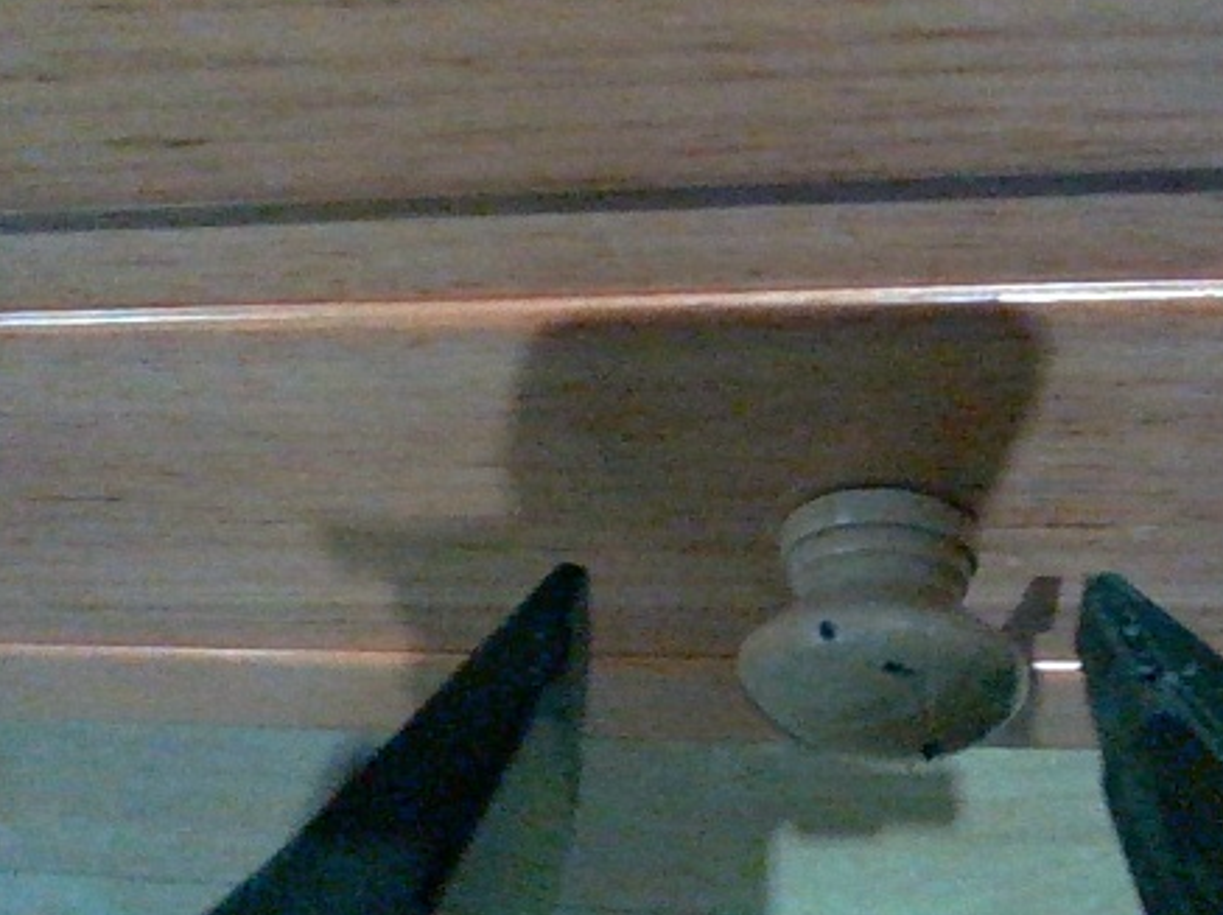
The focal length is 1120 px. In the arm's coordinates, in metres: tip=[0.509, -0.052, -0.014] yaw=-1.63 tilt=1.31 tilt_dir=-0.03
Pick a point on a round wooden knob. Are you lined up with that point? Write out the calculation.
Round wooden knob: at (885, 636)
Where the gripper would land if lowered straight down: (827, 612)
Error right in the picture ≈ 0.005 m
Error up in the picture ≈ -0.009 m
Picture right, in the arm's axes = (cos(yaw), sin(yaw)) = (cos(-1.63), sin(-1.63)) = (-0.059, -0.998)
Picture up, in the arm's axes = (-sin(yaw), cos(yaw)) = (0.998, -0.059)
Move = error right · picture right + error up · picture up = 0.005 · (-0.059, -0.998) + (-0.009) · (0.998, -0.059) = (-0.009, -0.004) m
New position = tip + move = (0.509, -0.052) + (-0.009, -0.004) = (0.500, -0.056) m
Length of the move = √((-0.009)² + (-0.004)²) = 0.010 m
Lined up (within 0.02 m)? 0.010 < 0.02, so yes
